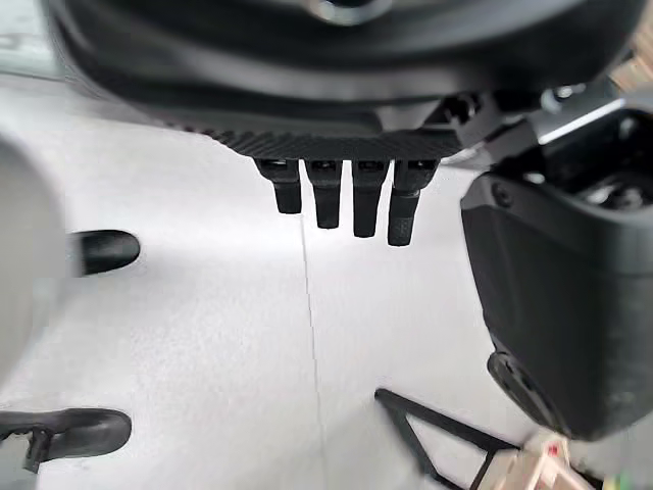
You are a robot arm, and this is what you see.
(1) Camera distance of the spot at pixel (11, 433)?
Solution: 391 mm
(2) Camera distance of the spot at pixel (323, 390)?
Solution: 680 mm
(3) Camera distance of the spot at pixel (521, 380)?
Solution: 100 mm
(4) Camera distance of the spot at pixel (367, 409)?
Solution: 737 mm
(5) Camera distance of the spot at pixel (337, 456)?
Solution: 684 mm
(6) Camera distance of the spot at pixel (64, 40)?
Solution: 48 mm
